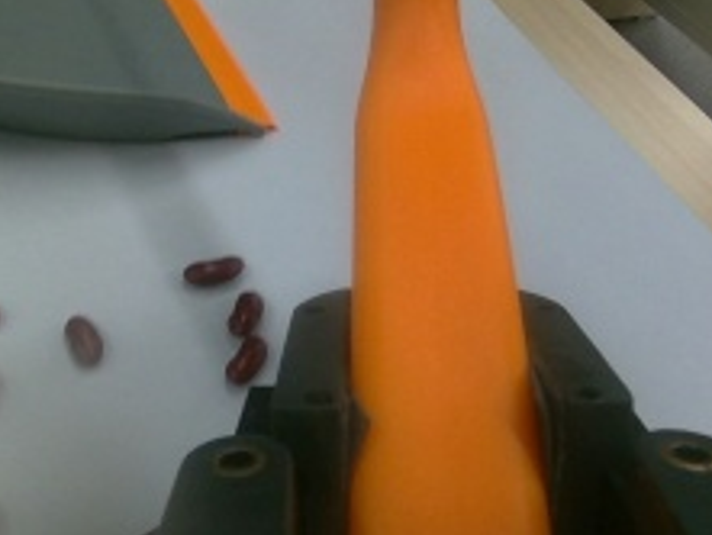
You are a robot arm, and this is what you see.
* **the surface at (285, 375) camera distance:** 0.083 meters
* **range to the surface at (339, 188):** 0.235 meters
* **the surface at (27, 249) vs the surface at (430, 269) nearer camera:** The surface at (430, 269)
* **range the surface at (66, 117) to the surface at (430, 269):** 0.166 meters
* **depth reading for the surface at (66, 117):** 0.211 meters
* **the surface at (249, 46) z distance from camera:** 0.278 meters
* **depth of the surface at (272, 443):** 0.073 meters
